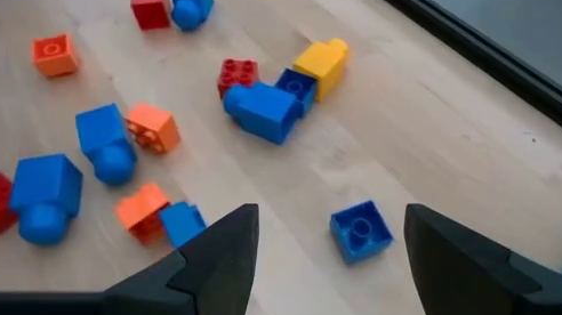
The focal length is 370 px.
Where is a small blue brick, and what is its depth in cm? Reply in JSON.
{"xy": [361, 235], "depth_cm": 24.8}
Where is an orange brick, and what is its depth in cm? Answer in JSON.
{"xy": [151, 122], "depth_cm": 28.5}
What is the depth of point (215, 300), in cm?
6.9
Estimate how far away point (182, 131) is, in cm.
31.8
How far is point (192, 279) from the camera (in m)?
0.063
